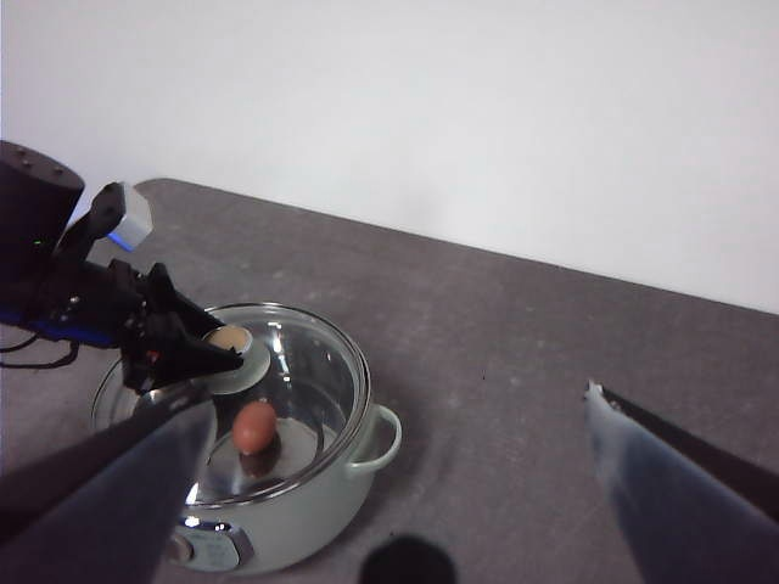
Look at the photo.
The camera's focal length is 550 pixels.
<question>Which side of the reddish-brown egg @ (253, 426) would you tap to send it toward the middle of the picture, right or left?</question>
<answer>Left</answer>
<question>If the reddish-brown egg @ (253, 426) slid straight toward the gripper, which way would it move across this image, right or left?</question>
<answer>Right</answer>
